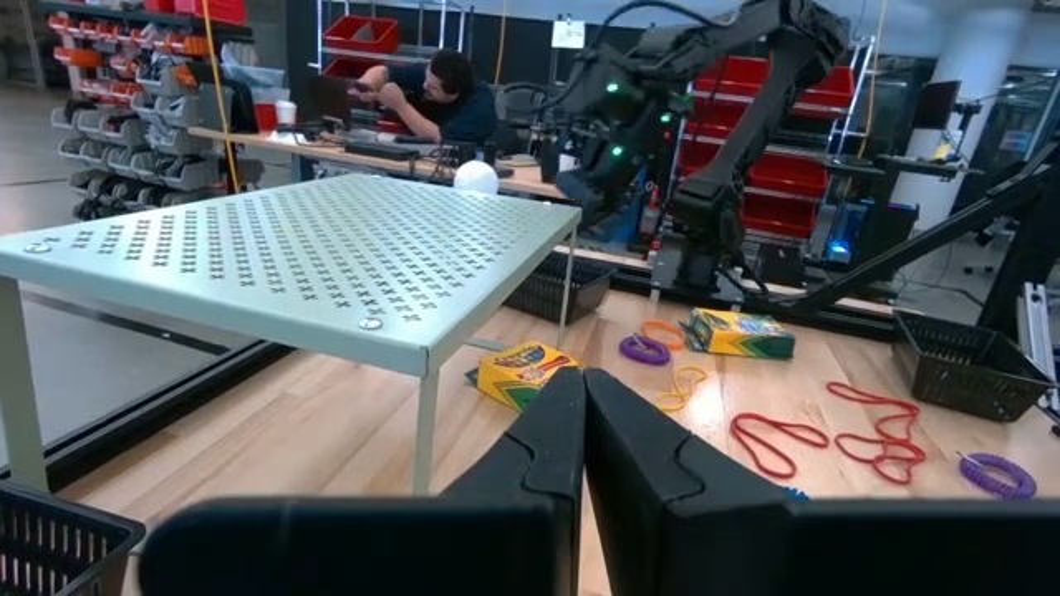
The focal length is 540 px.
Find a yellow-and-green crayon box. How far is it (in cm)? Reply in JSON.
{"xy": [737, 333], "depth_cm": 58.9}
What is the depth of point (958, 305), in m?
3.342
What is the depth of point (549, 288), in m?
0.617
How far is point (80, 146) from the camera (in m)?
2.606
